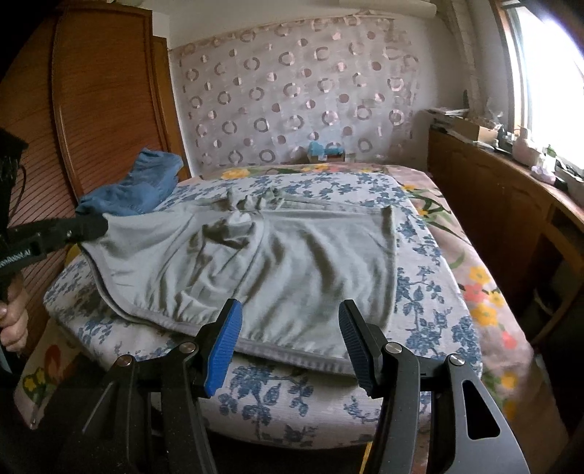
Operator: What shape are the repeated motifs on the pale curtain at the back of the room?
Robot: The repeated motifs are ring-shaped.
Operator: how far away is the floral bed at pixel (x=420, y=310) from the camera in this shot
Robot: It's about 18.1 cm away.
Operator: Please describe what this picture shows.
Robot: The picture shows a grey garment spread on a bed with patterned covers in a room with wooden furniture, with blue and black gripper fingers in the foreground.
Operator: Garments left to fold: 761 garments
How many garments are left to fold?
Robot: 761 garments
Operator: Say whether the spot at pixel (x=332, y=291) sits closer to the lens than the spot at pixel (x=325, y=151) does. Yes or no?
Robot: yes
